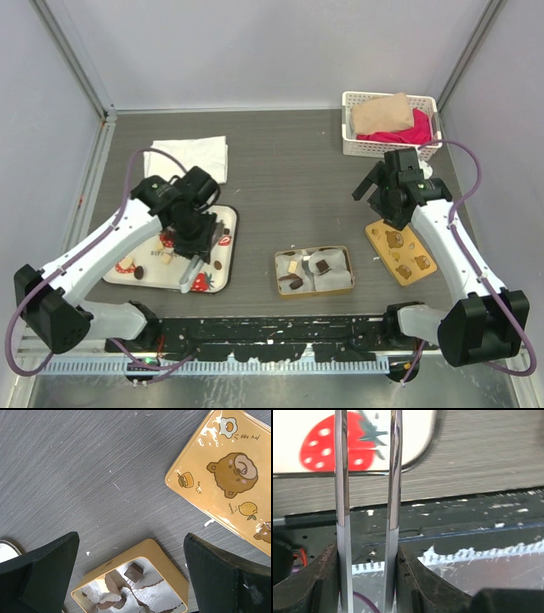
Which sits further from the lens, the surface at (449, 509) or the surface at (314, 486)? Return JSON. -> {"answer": "surface at (449, 509)"}
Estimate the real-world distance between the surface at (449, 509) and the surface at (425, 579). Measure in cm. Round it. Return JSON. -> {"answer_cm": 25}
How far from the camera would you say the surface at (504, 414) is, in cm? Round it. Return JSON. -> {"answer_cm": 27}
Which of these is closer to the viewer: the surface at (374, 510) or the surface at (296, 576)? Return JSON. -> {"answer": "surface at (296, 576)"}
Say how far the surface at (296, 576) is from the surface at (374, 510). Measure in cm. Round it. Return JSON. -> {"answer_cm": 23}
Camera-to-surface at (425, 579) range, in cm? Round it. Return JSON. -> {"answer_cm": 9}
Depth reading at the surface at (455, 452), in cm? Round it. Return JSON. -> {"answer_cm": 29}
